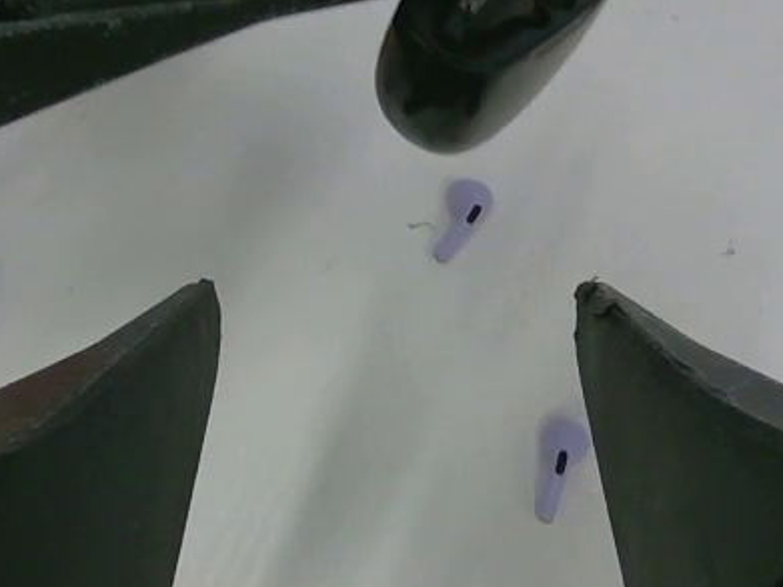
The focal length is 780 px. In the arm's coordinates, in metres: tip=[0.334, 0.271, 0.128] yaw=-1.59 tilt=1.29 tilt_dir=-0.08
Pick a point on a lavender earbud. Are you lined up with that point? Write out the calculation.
Lavender earbud: at (471, 201)
Spot straight below the gripper: (325, 396)
Offset right in the picture ≈ 0.049 m
Offset up in the picture ≈ 0.067 m
Picture right, in the arm's axes = (cos(yaw), sin(yaw)) = (cos(-1.59), sin(-1.59)) = (-0.019, -1.000)
Picture up, in the arm's axes = (-sin(yaw), cos(yaw)) = (1.000, -0.019)
Move = offset right × picture right + offset up × picture up = 0.049 × (-0.019, -1.000) + 0.067 × (1.000, -0.019) = (0.066, -0.050) m
Goal = tip + move = (0.334, 0.271) + (0.066, -0.050) = (0.400, 0.221) m
Length of the move = √(0.066² + (-0.050)²) = 0.083 m
Lined up (within 0.02 m)? 0.083 ≥ 0.02, so no
